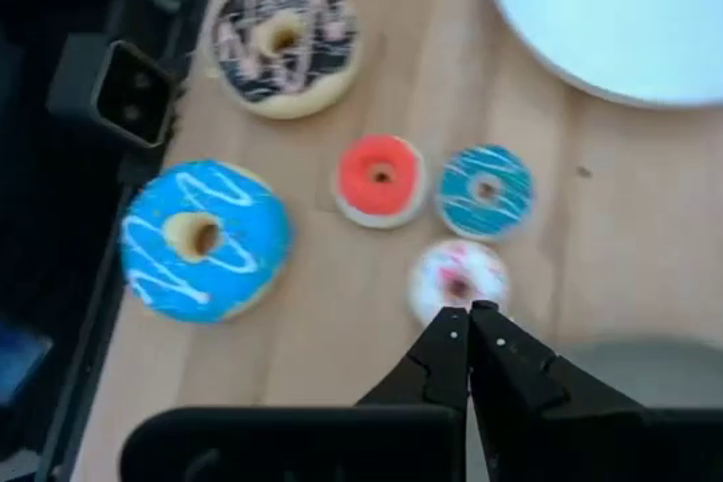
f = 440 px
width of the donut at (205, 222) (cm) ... 7.9
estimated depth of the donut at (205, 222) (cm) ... 21.8
